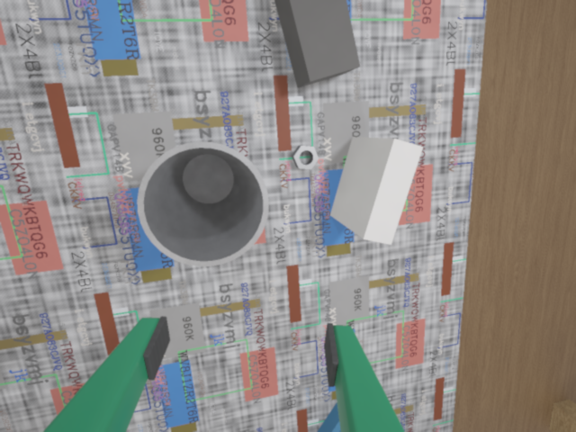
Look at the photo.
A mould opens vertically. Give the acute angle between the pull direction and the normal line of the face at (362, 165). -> about 90°
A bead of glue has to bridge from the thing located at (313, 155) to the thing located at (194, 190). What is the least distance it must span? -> about 49 millimetres
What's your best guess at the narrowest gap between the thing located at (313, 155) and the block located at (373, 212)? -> about 29 millimetres
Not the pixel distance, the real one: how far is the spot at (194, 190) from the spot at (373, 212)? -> about 146 millimetres
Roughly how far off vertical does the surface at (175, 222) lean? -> about 5°
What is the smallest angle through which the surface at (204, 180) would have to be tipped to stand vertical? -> about 90°
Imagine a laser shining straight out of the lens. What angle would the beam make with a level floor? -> about 71°
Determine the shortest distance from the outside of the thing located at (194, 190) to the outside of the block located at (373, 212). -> about 84 millimetres
